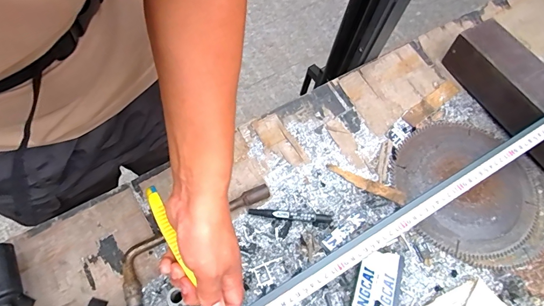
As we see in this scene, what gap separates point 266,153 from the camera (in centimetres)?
61.5

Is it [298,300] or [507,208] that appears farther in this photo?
[507,208]

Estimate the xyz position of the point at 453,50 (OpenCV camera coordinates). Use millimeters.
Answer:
(349, -196, 672)

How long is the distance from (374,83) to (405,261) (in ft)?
1.090

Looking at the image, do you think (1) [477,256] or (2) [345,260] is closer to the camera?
(2) [345,260]

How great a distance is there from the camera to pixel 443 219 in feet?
1.887

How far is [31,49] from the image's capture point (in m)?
0.273

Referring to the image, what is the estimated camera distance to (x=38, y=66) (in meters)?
0.338

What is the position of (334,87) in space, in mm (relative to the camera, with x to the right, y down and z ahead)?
(120, -125, 672)

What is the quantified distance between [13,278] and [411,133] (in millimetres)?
664

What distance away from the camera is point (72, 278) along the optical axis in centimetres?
51.5

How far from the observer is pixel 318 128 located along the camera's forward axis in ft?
2.113

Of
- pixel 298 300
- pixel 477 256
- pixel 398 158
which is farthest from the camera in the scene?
pixel 398 158

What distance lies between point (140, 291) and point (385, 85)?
1.813ft

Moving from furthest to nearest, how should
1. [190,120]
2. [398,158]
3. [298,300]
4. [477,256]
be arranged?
[398,158]
[477,256]
[298,300]
[190,120]

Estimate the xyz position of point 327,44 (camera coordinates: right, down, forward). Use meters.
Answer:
(0.260, -0.511, 1.652)

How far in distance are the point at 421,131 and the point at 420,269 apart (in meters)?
0.248

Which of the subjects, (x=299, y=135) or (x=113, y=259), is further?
(x=299, y=135)

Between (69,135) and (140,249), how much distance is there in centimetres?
19.3

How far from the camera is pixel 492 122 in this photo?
661mm

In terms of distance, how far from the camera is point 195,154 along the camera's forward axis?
350 mm

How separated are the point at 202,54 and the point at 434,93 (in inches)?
20.37

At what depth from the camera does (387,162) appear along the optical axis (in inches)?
24.54
